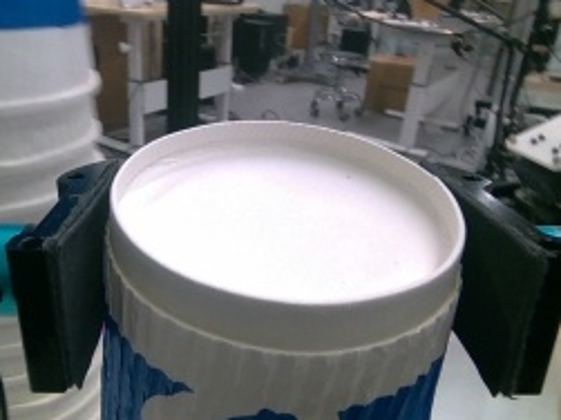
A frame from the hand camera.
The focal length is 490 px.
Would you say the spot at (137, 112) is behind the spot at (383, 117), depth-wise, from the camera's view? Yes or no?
no
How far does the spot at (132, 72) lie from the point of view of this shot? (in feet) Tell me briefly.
7.4 ft or so.
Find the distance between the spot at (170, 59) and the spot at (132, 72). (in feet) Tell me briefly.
Around 3.1 ft, point to point.
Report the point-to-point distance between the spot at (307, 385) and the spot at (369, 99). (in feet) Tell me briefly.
It comes to 12.0 ft.
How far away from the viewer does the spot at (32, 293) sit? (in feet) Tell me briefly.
Its depth is about 0.2 ft.
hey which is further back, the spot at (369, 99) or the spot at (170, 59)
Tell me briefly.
The spot at (369, 99) is deeper.
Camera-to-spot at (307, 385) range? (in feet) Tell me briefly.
Depth: 0.2 ft.
